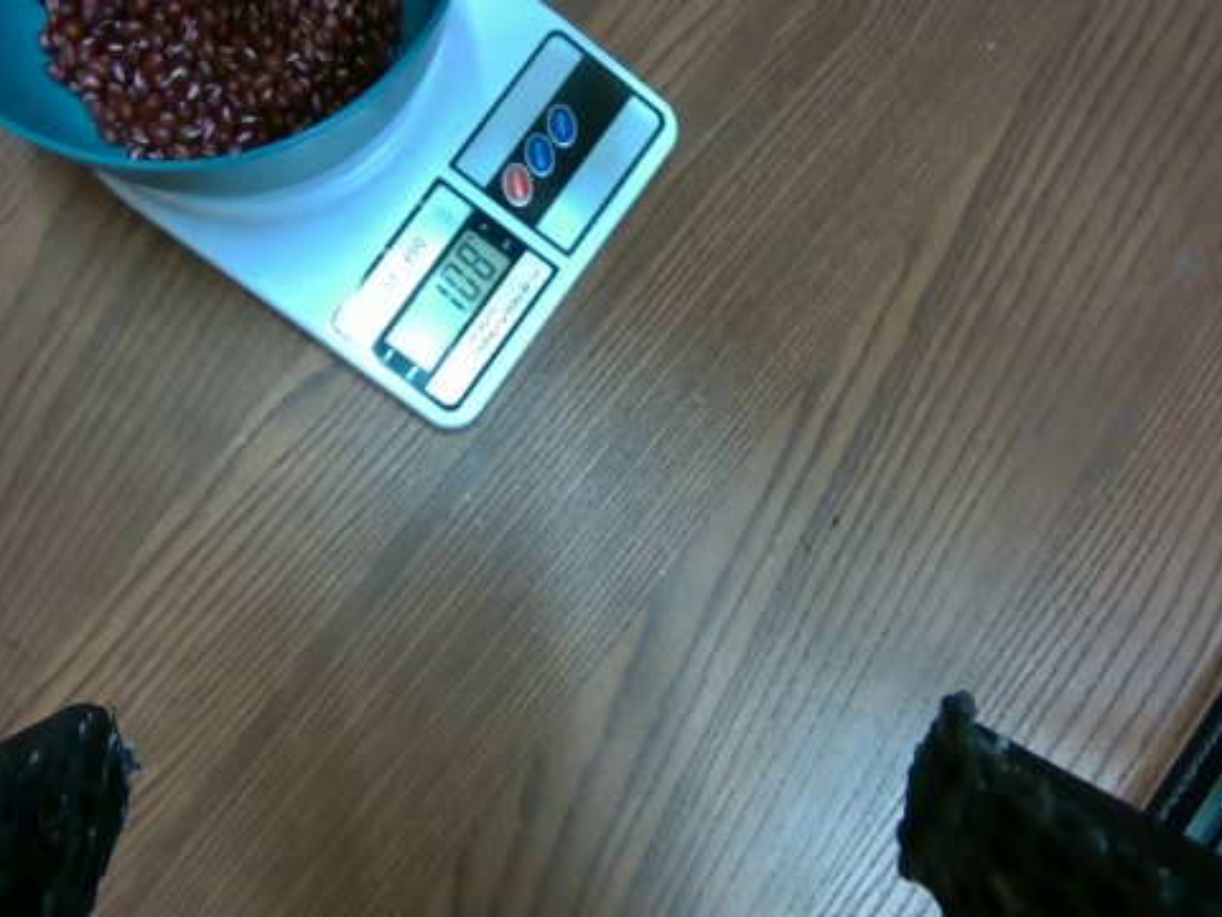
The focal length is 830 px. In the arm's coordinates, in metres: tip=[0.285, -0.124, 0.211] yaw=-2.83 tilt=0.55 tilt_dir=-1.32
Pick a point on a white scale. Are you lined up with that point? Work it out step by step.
White scale: at (416, 255)
Spot straight below the gripper: (504, 604)
Offset right in the image ≈ -0.034 m
Offset up in the image ≈ 0.126 m
Image right, in the arm's axes = (cos(yaw), sin(yaw)) = (cos(-2.83), sin(-2.83)) = (-0.952, -0.307)
Image up, in the arm's axes = (-sin(yaw), cos(yaw)) = (0.307, -0.952)
Move = offset right × image right + offset up × image up = -0.034 × (-0.952, -0.307) + 0.126 × (0.307, -0.952) = (0.071, -0.110) m
Target = tip + move = (0.285, -0.124) + (0.071, -0.110) = (0.356, -0.234) m
Length of the move = √(0.071² + (-0.110)²) = 0.131 m
Lined up (within 0.02 m)? 0.131 ≥ 0.02, so no
